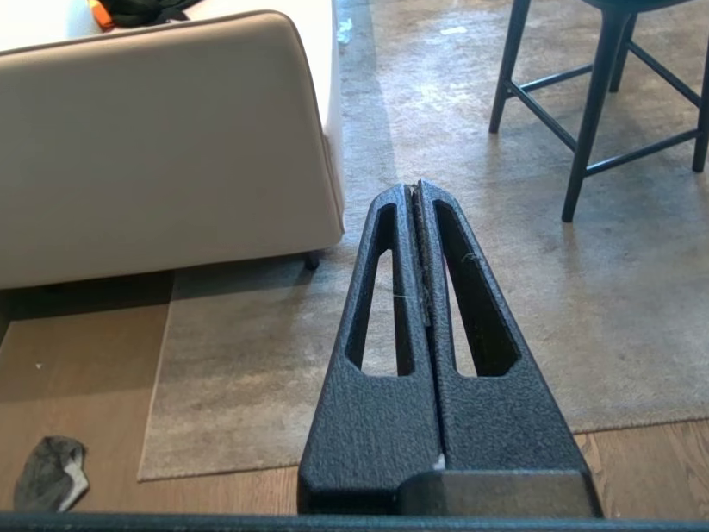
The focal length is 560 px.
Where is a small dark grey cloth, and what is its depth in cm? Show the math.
Pixel: (50, 485)
Edges: (21, 474), (83, 474)
Size in pixels = 83 - 21 = 62 px
Actual size ≈ 11.7 cm
Distance from the camera = focal length × actual size / size in pixels = 560 × 11.7 / 62 = 105.7 cm
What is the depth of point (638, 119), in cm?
152.3
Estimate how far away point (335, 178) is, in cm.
106.7
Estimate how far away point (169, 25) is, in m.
0.809
